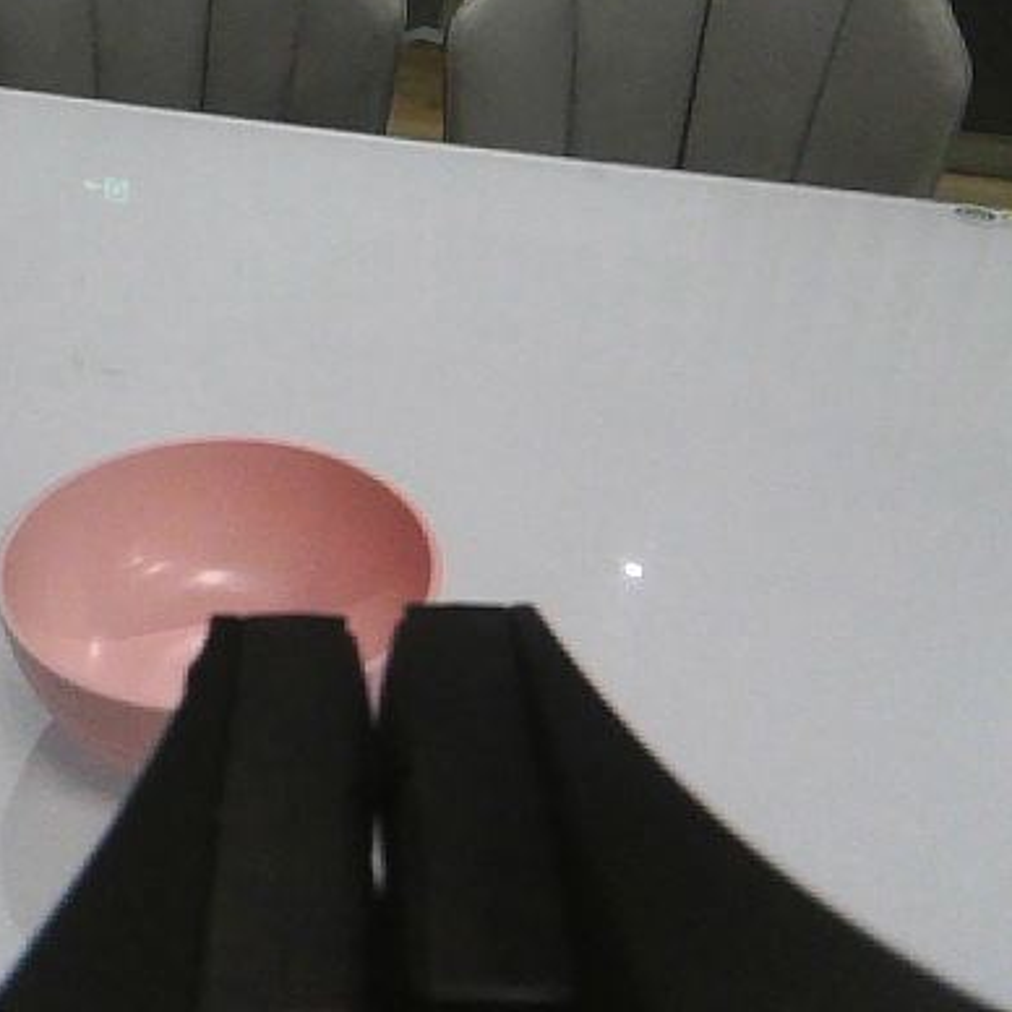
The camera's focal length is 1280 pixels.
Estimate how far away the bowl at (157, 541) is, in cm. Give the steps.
Real size: about 13.2 cm
Edges: (13, 651), (416, 509)
Apparent size = sqrt((416 - 13)^2 + (651 - 509)^2) = 427 px
Distance from the camera = focal length * real size / apparent size = 1280 * 13.2 / 427 = 39.6 cm
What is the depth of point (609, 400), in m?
0.604
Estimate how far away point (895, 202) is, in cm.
86.0
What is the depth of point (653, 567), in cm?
49.0
